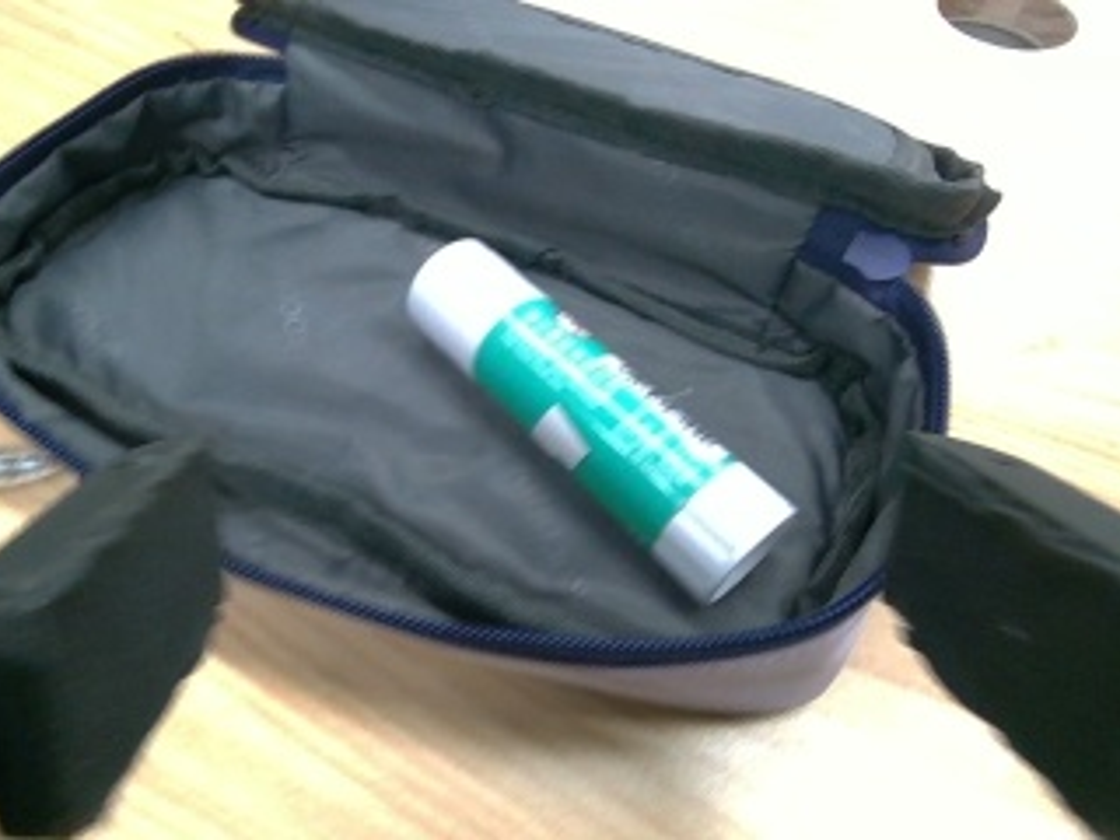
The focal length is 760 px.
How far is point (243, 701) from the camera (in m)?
0.153
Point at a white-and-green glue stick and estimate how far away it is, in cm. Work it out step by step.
Location: (603, 421)
Edges: (436, 252), (755, 562)
Span in the image = sqrt((755 - 436)**2 + (562 - 252)**2) = 445 px
Real span ~ 9.9 cm
Distance = focal length * real span / span in the image = 760 * 9.9 / 445 = 16.9 cm
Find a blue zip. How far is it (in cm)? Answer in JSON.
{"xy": [271, 351], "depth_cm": 18.9}
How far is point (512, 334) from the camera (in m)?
0.167
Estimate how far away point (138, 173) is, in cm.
21.6
